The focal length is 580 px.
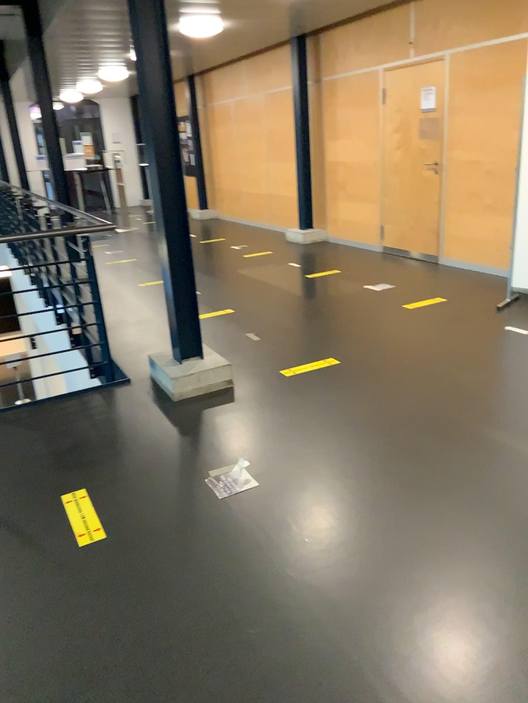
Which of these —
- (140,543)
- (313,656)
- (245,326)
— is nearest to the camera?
(313,656)

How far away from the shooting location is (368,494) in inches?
93.7

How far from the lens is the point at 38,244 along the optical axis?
131 inches

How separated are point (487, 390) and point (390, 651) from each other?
193 centimetres

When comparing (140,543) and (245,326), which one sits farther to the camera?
(245,326)

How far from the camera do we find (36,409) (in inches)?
134

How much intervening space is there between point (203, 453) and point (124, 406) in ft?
2.59

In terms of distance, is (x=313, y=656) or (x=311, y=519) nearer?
(x=313, y=656)

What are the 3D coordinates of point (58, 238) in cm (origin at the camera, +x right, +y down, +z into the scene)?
(-118, -60, 335)

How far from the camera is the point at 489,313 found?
179 inches

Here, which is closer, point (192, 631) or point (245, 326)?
point (192, 631)

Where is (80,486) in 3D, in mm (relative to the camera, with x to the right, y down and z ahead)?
(-808, 629, 2576)

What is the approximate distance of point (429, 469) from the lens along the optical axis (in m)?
2.52

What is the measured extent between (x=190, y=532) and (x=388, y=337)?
2.39 metres

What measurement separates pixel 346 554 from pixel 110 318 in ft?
11.4

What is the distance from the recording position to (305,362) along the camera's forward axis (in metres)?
3.79

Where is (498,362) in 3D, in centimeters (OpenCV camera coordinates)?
(146, 12, 362)

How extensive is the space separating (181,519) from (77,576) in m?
0.44

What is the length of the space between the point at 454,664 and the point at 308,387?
1969 mm

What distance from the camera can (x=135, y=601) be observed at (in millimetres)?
1901

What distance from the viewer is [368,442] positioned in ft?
9.16

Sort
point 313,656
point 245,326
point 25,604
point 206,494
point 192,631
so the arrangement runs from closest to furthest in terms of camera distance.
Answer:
point 313,656
point 192,631
point 25,604
point 206,494
point 245,326

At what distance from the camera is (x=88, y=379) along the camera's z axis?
12.0 ft
